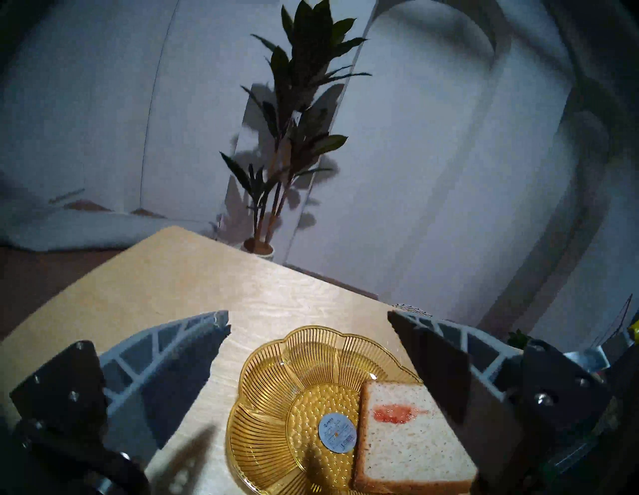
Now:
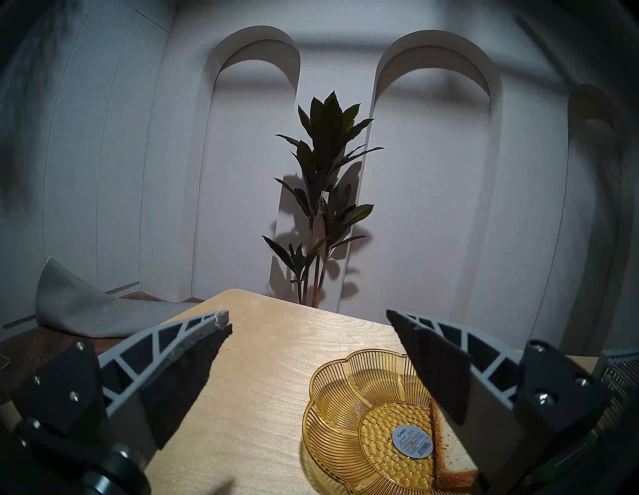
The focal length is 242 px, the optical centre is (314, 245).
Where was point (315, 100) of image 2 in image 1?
[303, 3]
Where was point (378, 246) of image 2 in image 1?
[343, 181]
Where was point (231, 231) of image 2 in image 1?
[185, 140]
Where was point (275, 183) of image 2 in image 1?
[241, 92]
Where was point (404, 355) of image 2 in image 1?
[346, 335]
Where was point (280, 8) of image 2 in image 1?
out of view
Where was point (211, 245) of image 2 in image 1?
[162, 153]
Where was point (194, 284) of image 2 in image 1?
[143, 194]
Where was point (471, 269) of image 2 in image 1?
[428, 222]
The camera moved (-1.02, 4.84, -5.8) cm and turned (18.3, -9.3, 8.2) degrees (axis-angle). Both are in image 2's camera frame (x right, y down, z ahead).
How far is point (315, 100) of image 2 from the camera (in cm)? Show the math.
Same point in image 1: (303, 3)
Lens distortion: too large to triangulate
Depth by eye ≈ 112.7 cm
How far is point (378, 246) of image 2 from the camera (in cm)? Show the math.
Same point in image 1: (343, 181)
Lens distortion: small
With the camera's turn undone = (343, 181) rotated by (-18.3, 9.3, -8.2) degrees = (378, 253)
Shift in y = 253 - 246 = 7 px, too small to triangulate
Depth by eye ≈ 168.3 cm
